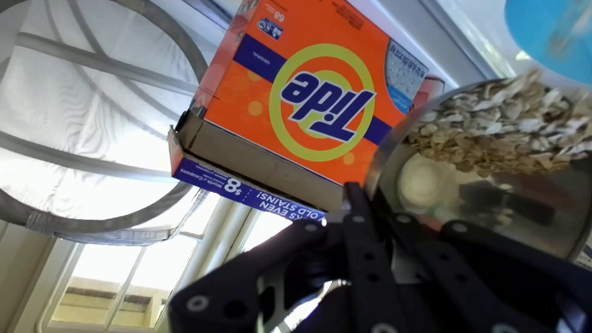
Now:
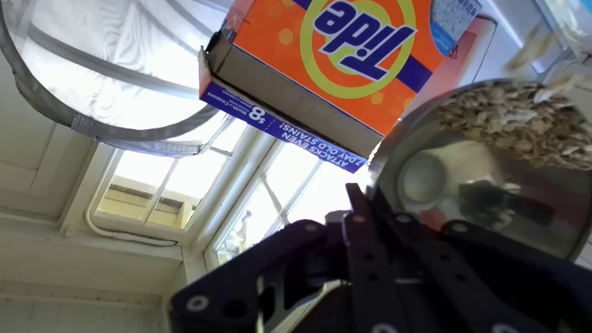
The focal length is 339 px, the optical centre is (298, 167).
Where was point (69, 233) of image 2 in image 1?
out of view
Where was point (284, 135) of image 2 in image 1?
[262, 204]
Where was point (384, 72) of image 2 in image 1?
[351, 133]
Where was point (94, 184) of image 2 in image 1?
[48, 290]
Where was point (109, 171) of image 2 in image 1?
[67, 273]
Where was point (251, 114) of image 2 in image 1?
[227, 187]
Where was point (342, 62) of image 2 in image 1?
[311, 127]
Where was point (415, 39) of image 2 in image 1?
[375, 101]
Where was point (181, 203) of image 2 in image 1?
[149, 299]
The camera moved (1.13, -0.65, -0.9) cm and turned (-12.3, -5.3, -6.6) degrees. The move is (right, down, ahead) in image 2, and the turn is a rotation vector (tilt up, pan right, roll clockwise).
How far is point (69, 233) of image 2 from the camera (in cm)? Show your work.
In image 1: out of view, so can't triangulate
Depth ≈ 156.2 cm
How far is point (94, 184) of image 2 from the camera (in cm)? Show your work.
In image 1: (48, 290)
Lens distortion: small
Without the rotation = (48, 290) rotated by (12.3, 5.3, 6.6) degrees = (95, 183)
Disparity in x = 95 − 94 = 1 px, too small to triangulate
Depth ≈ 147.3 cm
